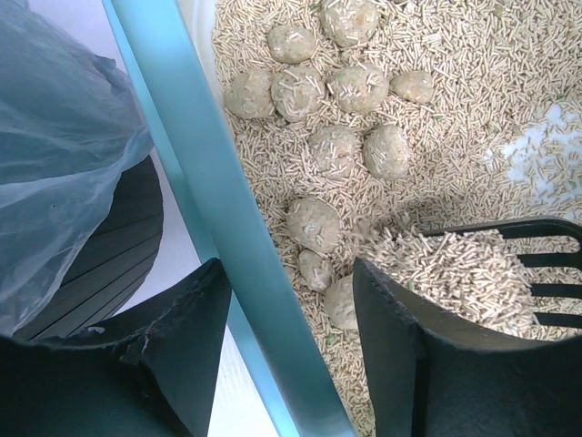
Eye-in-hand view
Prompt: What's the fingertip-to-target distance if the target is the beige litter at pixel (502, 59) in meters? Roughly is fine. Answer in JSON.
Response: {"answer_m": 0.18}

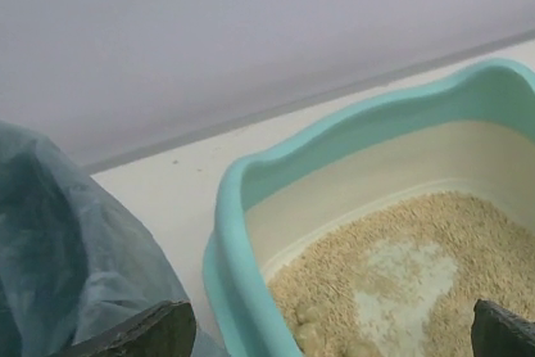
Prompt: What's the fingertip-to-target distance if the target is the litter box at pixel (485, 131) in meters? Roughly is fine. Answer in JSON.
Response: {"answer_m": 0.37}

